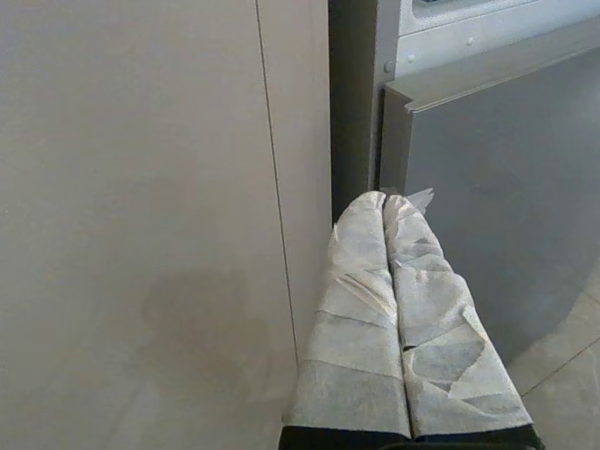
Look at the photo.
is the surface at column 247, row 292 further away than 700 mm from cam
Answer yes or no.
no
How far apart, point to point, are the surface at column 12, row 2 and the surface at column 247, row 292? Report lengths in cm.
roughly 35.0 cm
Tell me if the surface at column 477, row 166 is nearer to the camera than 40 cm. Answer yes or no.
no
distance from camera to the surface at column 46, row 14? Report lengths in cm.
roughly 30.5 cm
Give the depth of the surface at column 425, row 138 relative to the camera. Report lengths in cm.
roughly 45.3 cm
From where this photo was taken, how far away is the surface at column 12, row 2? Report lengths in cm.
roughly 29.4 cm
